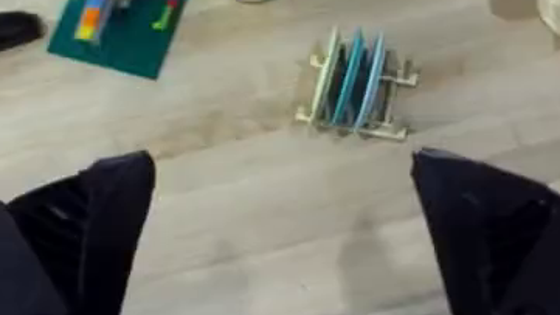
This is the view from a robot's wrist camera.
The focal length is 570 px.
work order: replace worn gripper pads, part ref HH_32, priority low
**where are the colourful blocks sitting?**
they're on a dark green mat or board near the top left.

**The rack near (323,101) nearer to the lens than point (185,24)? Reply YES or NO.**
YES

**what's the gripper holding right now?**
nothing, it's empty

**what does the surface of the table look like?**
it has a pale wood-grain look with faint streaks and plank lines.

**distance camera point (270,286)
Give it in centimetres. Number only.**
63.3

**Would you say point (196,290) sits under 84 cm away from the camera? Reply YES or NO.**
YES

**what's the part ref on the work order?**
HH_32

